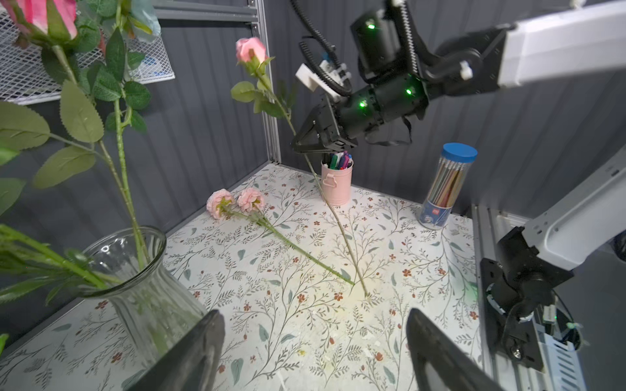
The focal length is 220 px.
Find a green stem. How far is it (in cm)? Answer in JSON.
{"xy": [57, 259], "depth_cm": 21.0}
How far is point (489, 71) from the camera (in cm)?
22.9
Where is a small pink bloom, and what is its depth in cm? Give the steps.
Pixel: (220, 194)
Endpoints: (211, 214), (227, 191)
Span in the image = √((227 - 211)² + (214 - 191)²) = 28 px
Actual span ≈ 7.3 cm
Distance = focal length · actual span / span in the image = 220 · 7.3 / 28 = 57.4 cm
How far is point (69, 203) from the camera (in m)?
0.418
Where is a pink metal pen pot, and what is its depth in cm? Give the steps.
Pixel: (335, 178)
Endpoints: (321, 183), (350, 185)
Span in the image = √((350 - 321)² + (185 - 183)²) = 29 px
Actual span ≈ 8.8 cm
Distance = focal length · actual span / span in the image = 220 · 8.8 / 29 = 66.8 cm
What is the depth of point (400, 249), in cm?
53.4
